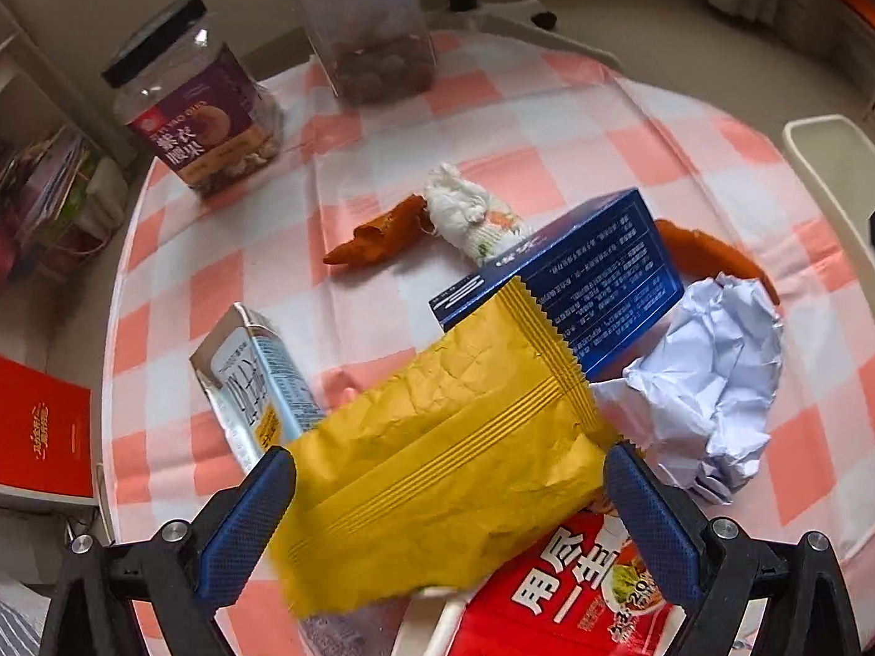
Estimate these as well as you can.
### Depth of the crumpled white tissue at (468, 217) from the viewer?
192 mm

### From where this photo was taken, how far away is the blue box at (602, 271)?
144 mm

